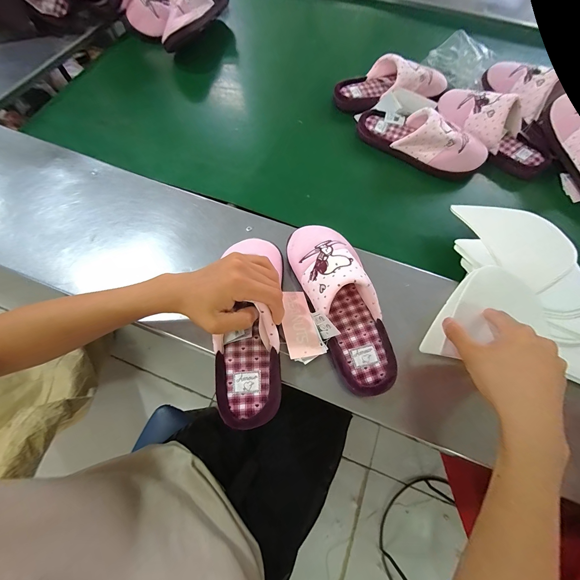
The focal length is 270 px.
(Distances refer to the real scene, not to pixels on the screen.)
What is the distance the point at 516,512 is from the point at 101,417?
1.15 m

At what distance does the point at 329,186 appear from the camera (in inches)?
20.54

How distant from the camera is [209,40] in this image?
2.343 feet

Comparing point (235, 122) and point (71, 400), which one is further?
point (71, 400)

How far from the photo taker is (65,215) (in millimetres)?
453

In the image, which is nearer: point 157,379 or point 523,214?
point 523,214

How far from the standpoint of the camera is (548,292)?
1.286 feet

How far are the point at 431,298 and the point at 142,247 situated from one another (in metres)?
0.47

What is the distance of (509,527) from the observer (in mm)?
221

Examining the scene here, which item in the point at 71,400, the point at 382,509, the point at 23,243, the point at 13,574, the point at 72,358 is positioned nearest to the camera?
the point at 13,574

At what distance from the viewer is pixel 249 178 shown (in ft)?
1.71

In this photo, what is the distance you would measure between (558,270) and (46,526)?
27.67 inches

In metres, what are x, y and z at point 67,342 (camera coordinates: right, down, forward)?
(-0.267, 0.063, 0.324)

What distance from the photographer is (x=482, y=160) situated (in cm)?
50.7

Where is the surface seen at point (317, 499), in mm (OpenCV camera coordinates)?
(44, 336, 432)

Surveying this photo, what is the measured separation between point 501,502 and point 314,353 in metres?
0.21

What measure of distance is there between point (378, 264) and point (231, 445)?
0.40 meters

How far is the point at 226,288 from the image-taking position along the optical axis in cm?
28.0

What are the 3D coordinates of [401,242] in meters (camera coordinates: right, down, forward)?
(0.206, -0.088, 0.497)

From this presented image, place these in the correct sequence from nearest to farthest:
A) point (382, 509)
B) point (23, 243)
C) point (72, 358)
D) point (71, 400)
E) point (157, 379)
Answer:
1. point (23, 243)
2. point (71, 400)
3. point (72, 358)
4. point (382, 509)
5. point (157, 379)

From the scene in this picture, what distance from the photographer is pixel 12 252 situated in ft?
1.38

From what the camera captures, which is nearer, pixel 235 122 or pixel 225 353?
pixel 225 353

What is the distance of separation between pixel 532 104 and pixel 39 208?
94.5 centimetres
